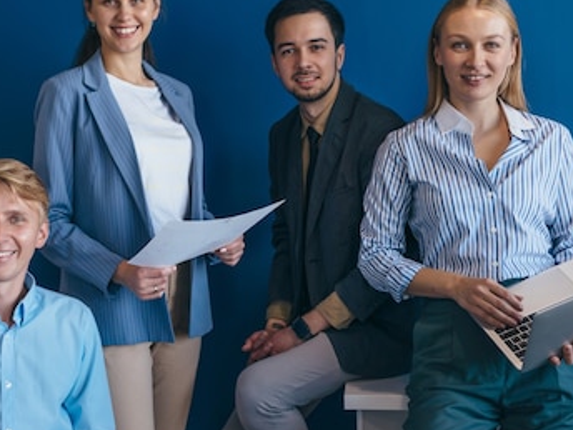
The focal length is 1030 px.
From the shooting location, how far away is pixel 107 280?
238 cm

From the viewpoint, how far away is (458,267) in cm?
224

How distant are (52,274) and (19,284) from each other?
98 centimetres

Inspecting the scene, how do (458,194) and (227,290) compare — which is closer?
(458,194)

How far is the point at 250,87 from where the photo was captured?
2.93 metres

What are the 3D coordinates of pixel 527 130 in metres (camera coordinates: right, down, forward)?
(0.54, -0.19, 2.28)

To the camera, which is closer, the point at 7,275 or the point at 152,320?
the point at 7,275

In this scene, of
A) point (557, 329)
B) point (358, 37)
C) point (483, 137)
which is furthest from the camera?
point (358, 37)

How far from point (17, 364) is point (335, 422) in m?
1.19

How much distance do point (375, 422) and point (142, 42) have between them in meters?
1.09

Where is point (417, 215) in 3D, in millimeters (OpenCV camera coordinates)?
(294, 2, 2317)

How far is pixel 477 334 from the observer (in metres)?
2.15

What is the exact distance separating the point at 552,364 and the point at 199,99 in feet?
4.34

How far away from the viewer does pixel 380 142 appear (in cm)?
255

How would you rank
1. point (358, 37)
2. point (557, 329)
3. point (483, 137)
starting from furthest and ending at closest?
point (358, 37)
point (483, 137)
point (557, 329)

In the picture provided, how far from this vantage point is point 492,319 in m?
2.06

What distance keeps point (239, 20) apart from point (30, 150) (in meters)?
0.72

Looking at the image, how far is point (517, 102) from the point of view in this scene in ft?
7.78

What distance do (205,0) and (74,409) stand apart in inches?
51.4

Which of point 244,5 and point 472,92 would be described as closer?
point 472,92

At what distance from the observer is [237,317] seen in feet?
9.79

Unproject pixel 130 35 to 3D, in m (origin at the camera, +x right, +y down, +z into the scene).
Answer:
(-0.37, -0.43, 2.51)

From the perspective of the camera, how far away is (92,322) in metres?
2.13
